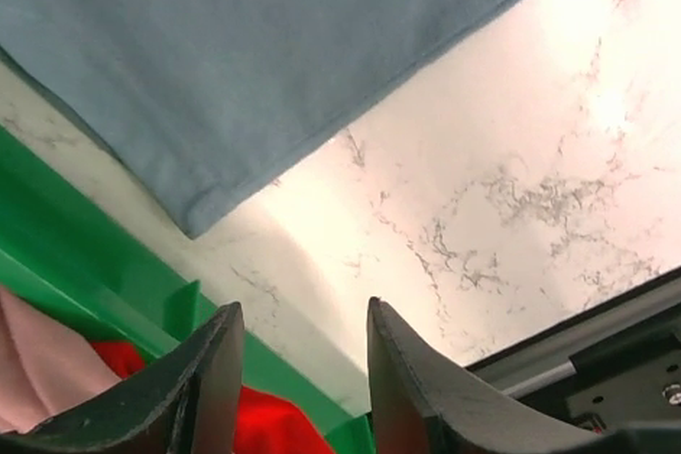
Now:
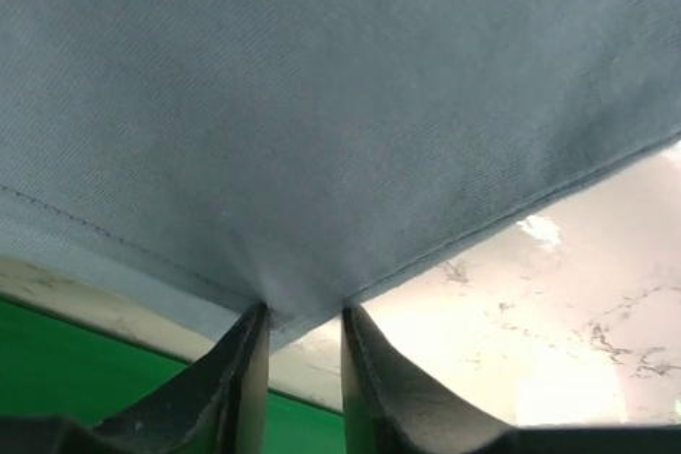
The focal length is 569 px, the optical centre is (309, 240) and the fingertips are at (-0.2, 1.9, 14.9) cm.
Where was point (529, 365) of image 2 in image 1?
[393, 271]
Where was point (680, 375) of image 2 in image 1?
[486, 286]
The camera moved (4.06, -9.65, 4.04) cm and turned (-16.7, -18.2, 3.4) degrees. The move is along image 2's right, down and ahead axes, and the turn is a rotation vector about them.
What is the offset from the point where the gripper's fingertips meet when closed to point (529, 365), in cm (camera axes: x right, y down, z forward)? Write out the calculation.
In image 1: (393, 271)
Lens distortion: small
Without the rotation = (393, 271) rotated by (16.7, 18.2, -3.4) degrees = (598, 83)
Shift in y = 83 − 365 = -282 px
Pixels from centre = 83 − 240 = -157 px
Depth = (focal length × move down − pixels from centre × move ahead) ÷ shift = (569 × (-9.65) − (-157) × 4.04) ÷ (-282) = (-5490.85 − (-634.28)) ÷ (-282) = -4856.57 ÷ (-282) = 17.2 cm
Right of the camera = (x − centre x) × depth ÷ focal length = (529 − 309) × 17.2 ÷ 569 = 6.7 cm
Down from the camera = (y − centre y) × depth ÷ focal length = (365 − 240) × 17.2 ÷ 569 = 3.8 cm
From the fingertips = (right, down, depth) − fingertips = (6.7, 3.8, 17.2) − (-0.2, 1.9, 14.9) = (6.9, 1.9, 2.3) cm
Between the fingers? no
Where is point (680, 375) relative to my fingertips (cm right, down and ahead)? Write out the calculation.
In image 1: (486, 286)
Lens distortion: small
Without the rotation = (486, 286) rotated by (16.7, 18.2, -3.4) degrees = (721, 91)
Shift in y = 91 − 375 = -284 px
Pixels from centre = 91 − 240 = -149 px
Depth = (focal length × move down − pixels from centre × move ahead) ÷ shift = (569 × (-9.65) − (-149) × 4.04) ÷ (-284) = (-5490.85 − (-601.96)) ÷ (-284) = -4888.89 ÷ (-284) = 17.2 cm
Right of the camera ≈ 11.4 cm
Down from the camera ≈ 4.1 cm
From the fingertips = (right, down, depth) − fingertips = (11.4, 4.1, 17.2) − (-0.2, 1.9, 14.9) = (11.6, 2.2, 2.3) cm
Between the fingers? no
